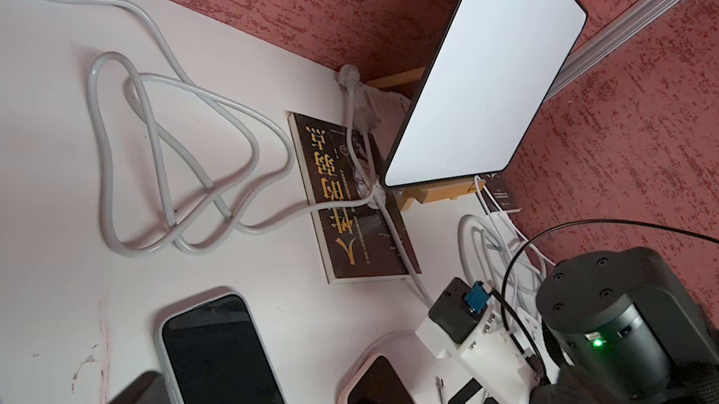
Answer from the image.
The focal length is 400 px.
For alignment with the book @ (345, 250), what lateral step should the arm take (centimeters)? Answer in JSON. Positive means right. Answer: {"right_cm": -1.8}
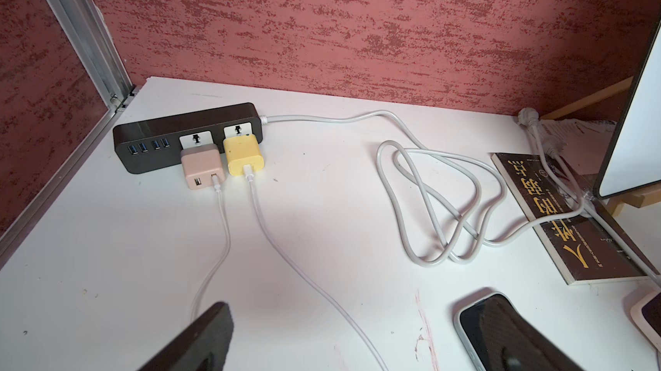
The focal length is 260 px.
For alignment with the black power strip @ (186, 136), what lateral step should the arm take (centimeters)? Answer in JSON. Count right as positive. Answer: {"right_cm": -20.5}
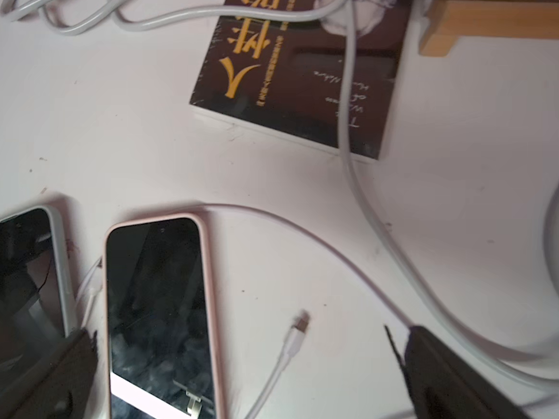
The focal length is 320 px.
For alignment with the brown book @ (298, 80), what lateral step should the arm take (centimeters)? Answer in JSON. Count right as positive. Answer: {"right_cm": 4.0}
